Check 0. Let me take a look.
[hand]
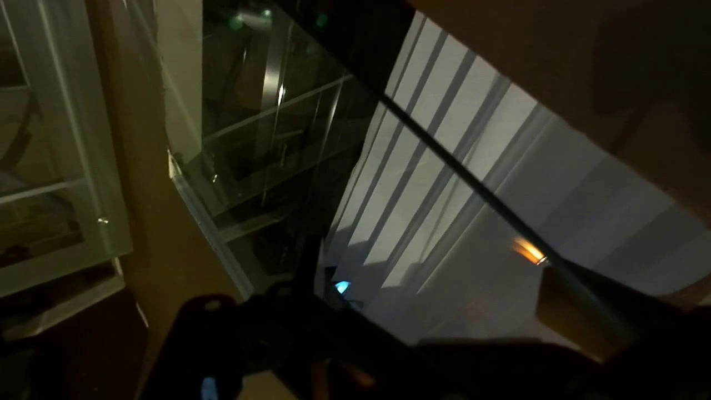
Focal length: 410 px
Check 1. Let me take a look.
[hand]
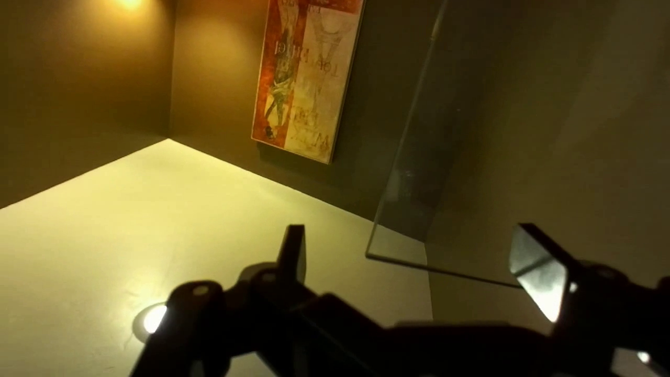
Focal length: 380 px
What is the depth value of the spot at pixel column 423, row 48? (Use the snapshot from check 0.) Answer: 36.6 centimeters
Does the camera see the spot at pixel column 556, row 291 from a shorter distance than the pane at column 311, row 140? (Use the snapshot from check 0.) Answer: yes
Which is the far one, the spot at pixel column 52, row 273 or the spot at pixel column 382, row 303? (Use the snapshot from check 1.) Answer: the spot at pixel column 382, row 303
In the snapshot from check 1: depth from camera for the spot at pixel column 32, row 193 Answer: 169.1 centimeters
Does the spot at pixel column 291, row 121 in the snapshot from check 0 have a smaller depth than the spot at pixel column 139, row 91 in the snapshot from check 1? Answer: yes
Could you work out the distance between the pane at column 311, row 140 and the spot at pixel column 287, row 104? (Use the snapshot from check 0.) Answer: 5.1 centimeters
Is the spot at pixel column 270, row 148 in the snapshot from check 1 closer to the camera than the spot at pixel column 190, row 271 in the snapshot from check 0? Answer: no
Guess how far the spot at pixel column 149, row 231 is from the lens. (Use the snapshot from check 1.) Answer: 164.8 centimeters
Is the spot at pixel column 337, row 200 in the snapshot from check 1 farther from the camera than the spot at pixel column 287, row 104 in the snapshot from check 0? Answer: yes
